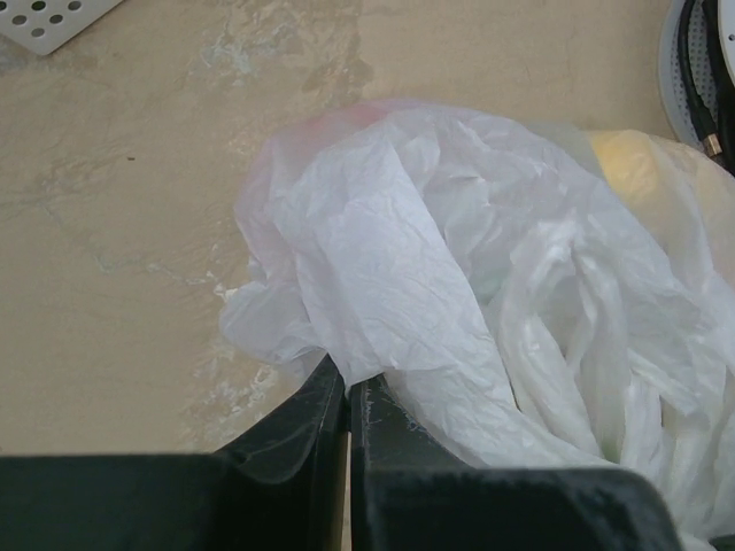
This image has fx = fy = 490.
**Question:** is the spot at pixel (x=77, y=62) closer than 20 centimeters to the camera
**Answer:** No.

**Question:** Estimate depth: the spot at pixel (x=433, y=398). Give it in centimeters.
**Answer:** 12.0

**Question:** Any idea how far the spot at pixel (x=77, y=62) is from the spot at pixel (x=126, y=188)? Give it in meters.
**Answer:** 0.097

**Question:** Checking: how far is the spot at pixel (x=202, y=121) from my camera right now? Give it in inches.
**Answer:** 13.3

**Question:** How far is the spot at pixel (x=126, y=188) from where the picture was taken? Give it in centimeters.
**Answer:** 34.0

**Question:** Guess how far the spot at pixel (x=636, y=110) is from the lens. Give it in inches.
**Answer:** 12.5

